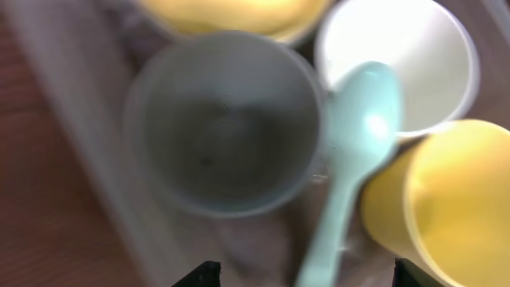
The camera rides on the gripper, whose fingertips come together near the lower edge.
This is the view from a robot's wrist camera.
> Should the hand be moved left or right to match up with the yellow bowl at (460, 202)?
Right
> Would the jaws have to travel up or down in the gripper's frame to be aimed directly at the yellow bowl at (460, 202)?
Down
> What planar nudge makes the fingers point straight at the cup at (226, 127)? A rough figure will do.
5 centimetres left and 1 centimetre up
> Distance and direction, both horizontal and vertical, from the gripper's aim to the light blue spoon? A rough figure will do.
3 centimetres right and 4 centimetres up
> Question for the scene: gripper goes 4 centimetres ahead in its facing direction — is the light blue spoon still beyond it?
Yes
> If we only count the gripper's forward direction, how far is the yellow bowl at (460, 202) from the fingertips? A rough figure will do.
Approx. 8 centimetres
